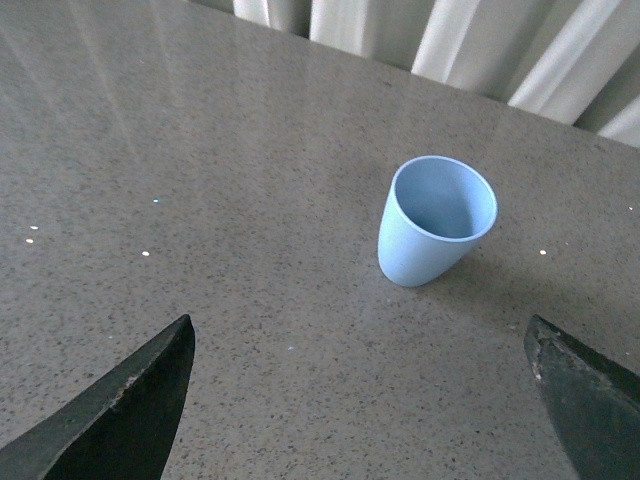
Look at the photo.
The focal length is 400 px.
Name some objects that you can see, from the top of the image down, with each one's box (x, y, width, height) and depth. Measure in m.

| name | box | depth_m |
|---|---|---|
| white curtain | [195, 0, 445, 147] | 0.439 |
| light blue cup | [378, 156, 120, 131] | 0.344 |

